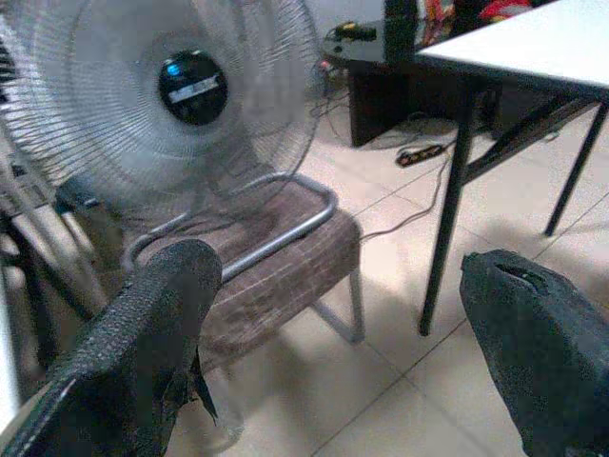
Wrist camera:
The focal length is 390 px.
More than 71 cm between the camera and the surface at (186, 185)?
no
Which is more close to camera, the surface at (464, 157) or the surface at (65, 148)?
the surface at (65, 148)
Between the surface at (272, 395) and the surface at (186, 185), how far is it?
54 cm
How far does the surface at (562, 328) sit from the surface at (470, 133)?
62 cm
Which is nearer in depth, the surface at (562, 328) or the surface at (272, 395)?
the surface at (562, 328)
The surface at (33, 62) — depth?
43 cm
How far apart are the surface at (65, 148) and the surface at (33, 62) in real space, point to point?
9 cm
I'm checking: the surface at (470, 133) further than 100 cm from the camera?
no
